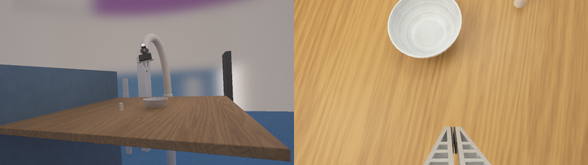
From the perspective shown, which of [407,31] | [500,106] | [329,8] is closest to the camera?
[500,106]

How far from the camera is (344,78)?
0.461 metres

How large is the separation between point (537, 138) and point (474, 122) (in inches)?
4.64

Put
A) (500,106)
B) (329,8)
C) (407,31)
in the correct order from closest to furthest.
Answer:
(500,106) → (407,31) → (329,8)

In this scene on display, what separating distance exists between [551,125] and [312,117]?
0.496m

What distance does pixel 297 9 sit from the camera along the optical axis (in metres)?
0.525

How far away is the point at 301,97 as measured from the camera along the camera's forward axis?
46.5cm

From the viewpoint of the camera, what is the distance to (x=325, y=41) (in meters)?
0.490

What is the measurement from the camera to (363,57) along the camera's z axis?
0.467m

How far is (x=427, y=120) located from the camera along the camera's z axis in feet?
1.355

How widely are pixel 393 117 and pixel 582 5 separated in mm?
456

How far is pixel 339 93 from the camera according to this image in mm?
454

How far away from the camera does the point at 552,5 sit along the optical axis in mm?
432

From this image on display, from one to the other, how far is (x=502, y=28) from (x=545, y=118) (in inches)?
7.89

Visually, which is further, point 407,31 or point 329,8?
point 329,8

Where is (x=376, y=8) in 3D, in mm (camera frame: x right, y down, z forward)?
(-157, -179, 492)

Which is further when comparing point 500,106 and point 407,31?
point 407,31

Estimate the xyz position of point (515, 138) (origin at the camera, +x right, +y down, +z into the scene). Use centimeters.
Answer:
(14.0, 10.5, 38.3)

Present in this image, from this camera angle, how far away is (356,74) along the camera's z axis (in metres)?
0.459

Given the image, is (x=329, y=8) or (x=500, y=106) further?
(x=329, y=8)

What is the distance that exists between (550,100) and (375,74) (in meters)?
0.363

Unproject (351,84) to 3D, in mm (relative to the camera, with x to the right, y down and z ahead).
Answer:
(-202, 4, 455)

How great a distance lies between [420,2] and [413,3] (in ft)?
0.055
